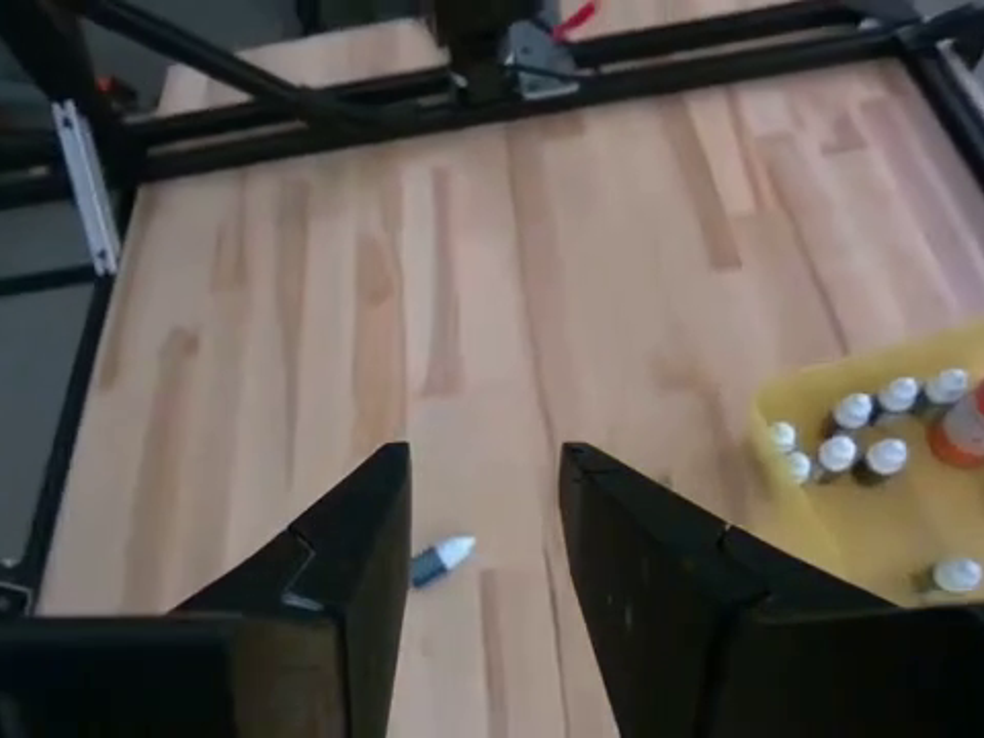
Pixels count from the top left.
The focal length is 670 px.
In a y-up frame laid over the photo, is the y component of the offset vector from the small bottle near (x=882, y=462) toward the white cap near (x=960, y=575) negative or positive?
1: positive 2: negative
2
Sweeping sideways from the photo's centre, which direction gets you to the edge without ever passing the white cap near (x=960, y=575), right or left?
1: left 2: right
1
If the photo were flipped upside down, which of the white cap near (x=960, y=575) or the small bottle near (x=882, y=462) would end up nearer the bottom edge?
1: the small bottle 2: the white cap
1
